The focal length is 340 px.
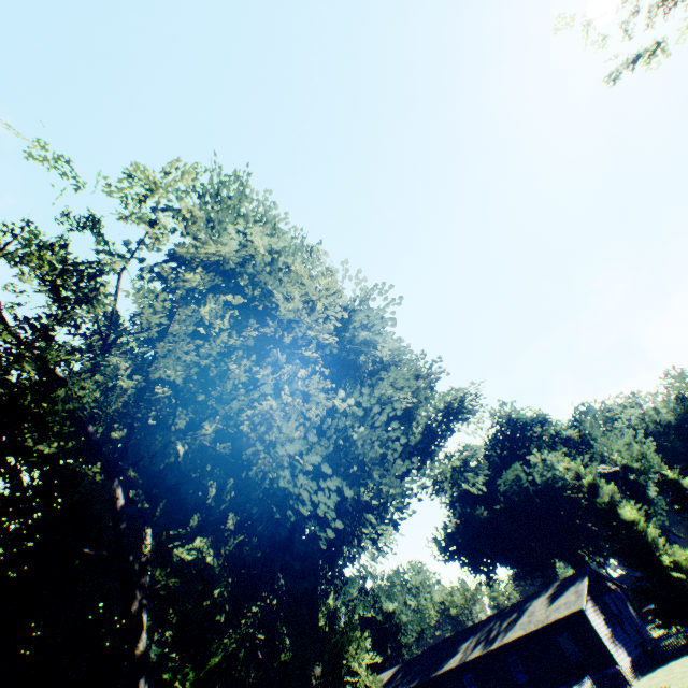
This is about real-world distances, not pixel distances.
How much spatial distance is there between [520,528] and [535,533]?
1.97 meters

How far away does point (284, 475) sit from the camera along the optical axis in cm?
1512

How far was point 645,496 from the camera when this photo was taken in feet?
147

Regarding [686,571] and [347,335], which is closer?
[347,335]

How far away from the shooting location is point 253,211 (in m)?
25.8

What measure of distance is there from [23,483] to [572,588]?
3826 centimetres

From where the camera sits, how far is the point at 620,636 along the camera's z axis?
2667 cm

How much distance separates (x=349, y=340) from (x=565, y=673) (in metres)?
29.9

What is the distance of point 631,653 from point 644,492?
83.1 feet

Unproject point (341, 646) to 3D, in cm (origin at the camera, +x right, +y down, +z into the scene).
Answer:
(-13, 1487, 1691)

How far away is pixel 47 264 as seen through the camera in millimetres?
9266

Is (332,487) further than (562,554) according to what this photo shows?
No

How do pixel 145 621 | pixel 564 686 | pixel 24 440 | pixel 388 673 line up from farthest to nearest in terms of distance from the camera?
pixel 388 673
pixel 564 686
pixel 24 440
pixel 145 621

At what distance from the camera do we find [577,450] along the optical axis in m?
51.6

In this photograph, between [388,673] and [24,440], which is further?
[388,673]

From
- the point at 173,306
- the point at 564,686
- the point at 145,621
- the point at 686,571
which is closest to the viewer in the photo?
the point at 145,621

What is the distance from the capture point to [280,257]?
738 inches

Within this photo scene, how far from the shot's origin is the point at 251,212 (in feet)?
83.3

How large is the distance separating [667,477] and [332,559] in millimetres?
60728

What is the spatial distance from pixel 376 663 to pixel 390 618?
42.1ft

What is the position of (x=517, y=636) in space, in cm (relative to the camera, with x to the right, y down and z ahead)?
(1399, 2360, 2772)

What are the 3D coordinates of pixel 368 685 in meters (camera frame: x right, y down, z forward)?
(1.12, 15.86, 15.98)

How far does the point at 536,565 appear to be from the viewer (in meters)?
39.0
